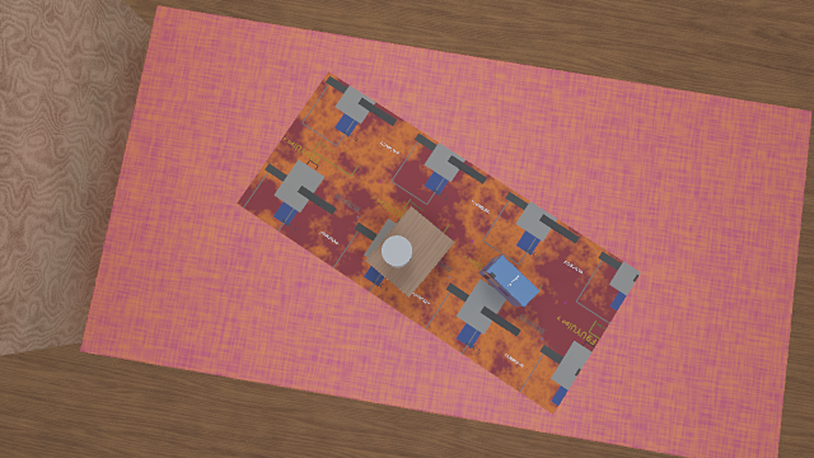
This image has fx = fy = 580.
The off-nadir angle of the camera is 6°.
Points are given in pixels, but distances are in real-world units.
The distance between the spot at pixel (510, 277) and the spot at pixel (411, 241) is 13.9 cm.
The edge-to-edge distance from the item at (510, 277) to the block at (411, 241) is 5.5 cm.
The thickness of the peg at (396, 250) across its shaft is 3.8 cm.
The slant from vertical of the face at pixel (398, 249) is 90°.
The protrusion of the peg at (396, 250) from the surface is 5.4 cm.
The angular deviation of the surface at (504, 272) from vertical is 90°.
